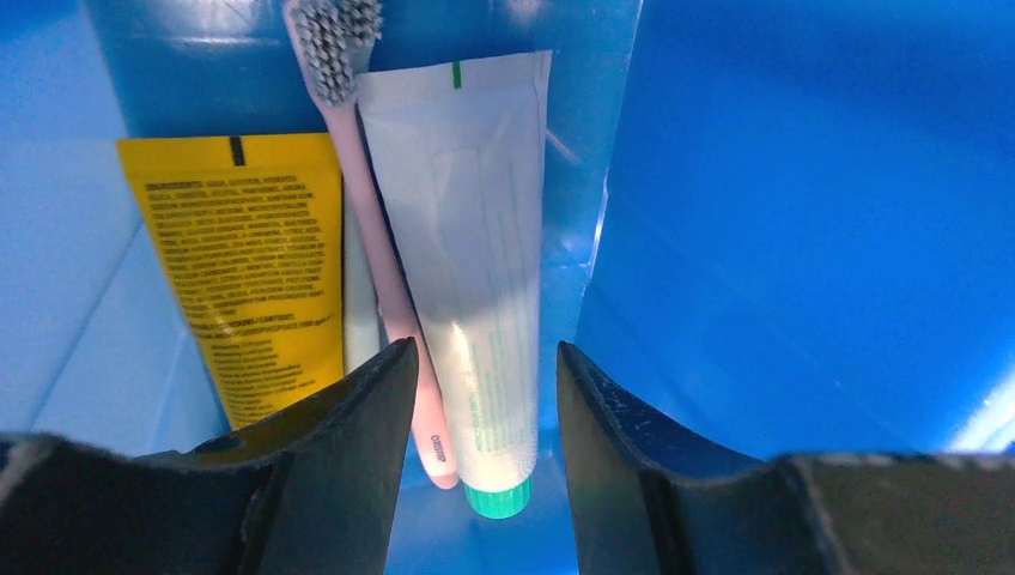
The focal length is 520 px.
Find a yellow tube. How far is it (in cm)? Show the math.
Pixel: (237, 197)
Edges: (172, 287), (340, 219)
Size in the image = √((340 - 172)² + (287 - 219)²) = 181 px
True size ≈ 4.2 cm
Distance = focal length · true size / size in the image = 520 · 4.2 / 181 = 12.1 cm
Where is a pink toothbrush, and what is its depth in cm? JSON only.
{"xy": [329, 29], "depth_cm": 10.6}
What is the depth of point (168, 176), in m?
0.113
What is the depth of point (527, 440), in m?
0.180
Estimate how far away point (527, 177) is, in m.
0.137
